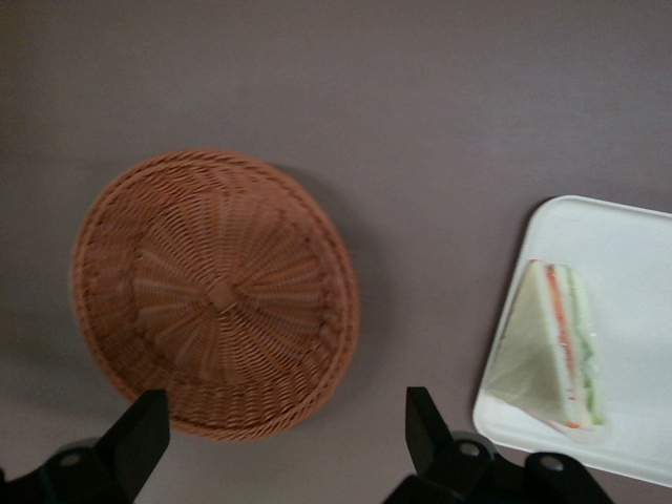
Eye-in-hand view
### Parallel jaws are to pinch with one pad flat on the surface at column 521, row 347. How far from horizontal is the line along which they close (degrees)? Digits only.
13

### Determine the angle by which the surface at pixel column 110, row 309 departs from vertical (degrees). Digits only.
30

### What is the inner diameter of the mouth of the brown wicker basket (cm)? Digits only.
27

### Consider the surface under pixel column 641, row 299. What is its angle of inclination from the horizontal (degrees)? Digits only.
0

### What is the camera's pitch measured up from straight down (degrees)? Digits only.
14

